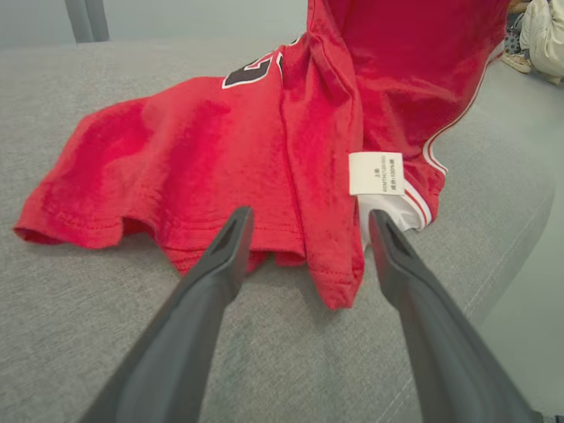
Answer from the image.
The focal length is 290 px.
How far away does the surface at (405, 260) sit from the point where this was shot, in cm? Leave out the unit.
7.5

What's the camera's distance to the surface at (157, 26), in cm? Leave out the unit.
62.9

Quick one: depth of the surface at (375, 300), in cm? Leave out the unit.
18.5

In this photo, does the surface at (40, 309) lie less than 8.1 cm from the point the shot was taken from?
no

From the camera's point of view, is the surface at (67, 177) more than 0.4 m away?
no

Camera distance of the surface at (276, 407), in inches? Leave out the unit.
5.5

